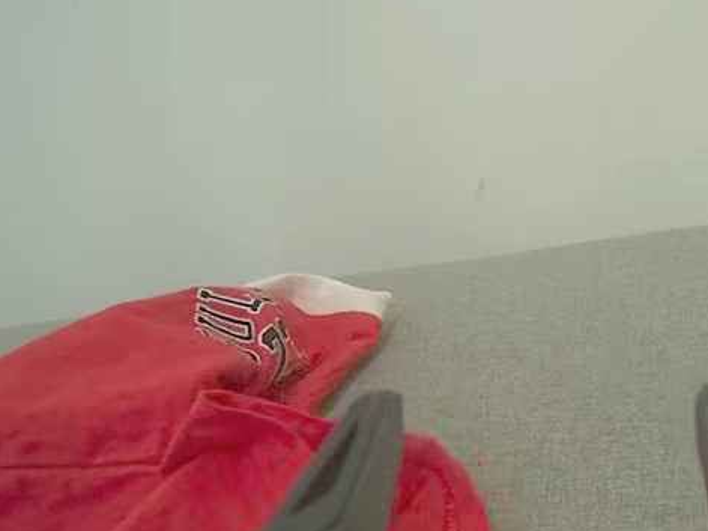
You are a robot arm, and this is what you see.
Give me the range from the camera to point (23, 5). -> Roughly 713 mm
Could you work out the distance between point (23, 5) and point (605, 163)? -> Roughly 479 mm
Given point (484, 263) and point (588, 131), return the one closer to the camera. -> Point (484, 263)
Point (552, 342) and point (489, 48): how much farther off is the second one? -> Roughly 265 mm
